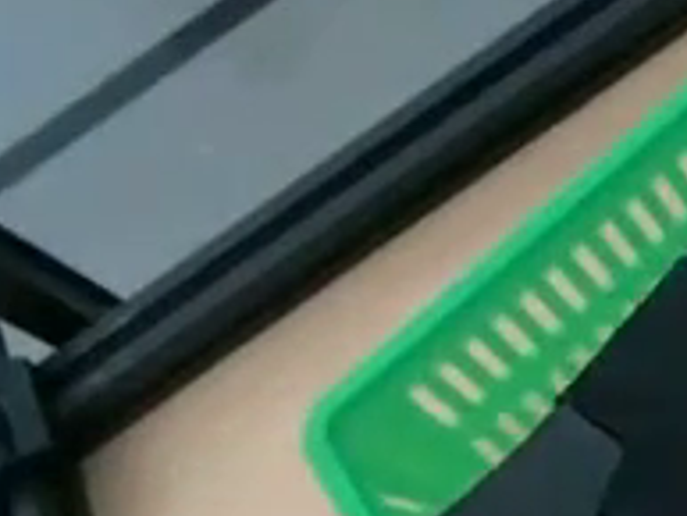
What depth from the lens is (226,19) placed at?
170.1 cm

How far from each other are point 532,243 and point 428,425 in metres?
0.04

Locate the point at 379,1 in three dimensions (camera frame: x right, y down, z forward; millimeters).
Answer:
(49, -347, 1573)

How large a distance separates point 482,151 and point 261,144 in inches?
50.18

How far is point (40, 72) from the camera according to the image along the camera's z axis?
1.85m

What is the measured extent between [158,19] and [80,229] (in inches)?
13.45

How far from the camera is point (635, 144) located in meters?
0.22

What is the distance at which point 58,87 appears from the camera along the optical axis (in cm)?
181.6

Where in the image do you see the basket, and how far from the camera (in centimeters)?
(539, 361), 24.0 centimeters

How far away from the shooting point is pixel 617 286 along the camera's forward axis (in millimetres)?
236

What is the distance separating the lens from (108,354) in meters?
0.34

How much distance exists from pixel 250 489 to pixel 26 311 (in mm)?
104

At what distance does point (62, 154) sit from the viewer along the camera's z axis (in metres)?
1.74

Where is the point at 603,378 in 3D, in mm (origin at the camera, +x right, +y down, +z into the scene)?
(18, 8, 78)

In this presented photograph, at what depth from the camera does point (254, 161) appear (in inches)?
61.24
